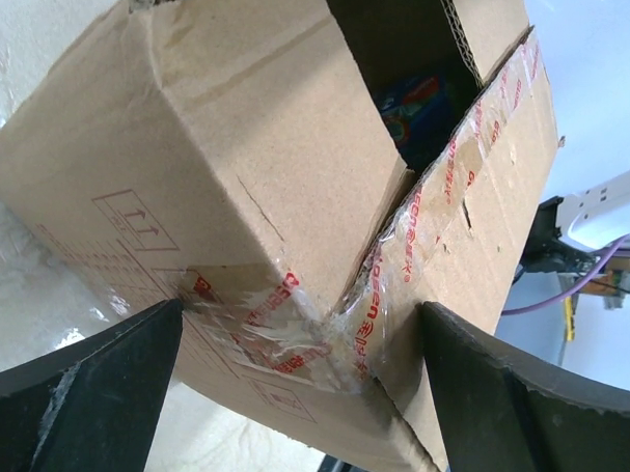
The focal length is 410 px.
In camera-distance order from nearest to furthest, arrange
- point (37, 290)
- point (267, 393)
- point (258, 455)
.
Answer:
point (267, 393)
point (37, 290)
point (258, 455)

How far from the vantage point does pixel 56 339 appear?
8.61 inches

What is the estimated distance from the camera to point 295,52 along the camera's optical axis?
0.095m

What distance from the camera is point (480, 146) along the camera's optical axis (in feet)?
0.583

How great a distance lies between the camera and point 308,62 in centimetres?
9.9

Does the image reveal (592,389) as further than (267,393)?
No

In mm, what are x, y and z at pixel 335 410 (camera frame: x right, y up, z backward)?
(7, -60, -138)

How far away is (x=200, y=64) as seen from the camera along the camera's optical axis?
0.254 feet

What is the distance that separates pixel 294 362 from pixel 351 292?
34mm

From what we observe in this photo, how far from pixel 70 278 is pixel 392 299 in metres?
0.189

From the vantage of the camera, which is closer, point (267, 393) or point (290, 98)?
point (290, 98)

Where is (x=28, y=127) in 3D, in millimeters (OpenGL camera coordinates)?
(-90, 34, -128)

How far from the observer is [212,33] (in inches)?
3.12

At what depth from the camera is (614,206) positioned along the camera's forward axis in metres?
0.439

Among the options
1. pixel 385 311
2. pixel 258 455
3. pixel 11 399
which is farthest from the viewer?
pixel 258 455

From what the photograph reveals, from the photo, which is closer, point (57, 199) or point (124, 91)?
point (124, 91)

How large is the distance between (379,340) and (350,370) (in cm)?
1.3

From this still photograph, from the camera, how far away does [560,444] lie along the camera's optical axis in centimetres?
6.0

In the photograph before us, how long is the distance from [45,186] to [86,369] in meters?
0.089

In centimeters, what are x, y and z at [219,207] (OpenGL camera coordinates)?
(-2.1, 0.6, -8.8)

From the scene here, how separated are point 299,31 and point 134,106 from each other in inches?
1.67

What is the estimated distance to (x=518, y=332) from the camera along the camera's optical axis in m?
0.755

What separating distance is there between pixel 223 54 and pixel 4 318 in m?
0.200
